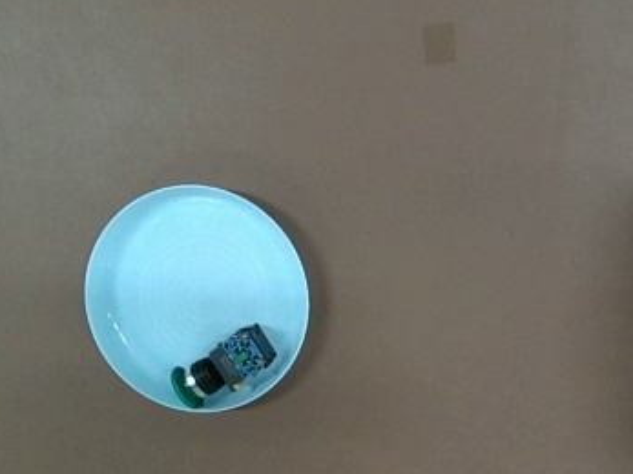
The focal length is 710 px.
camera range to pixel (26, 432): 65 cm
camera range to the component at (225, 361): 57 cm
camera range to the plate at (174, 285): 60 cm
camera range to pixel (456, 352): 56 cm
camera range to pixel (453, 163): 55 cm
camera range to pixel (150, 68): 60 cm
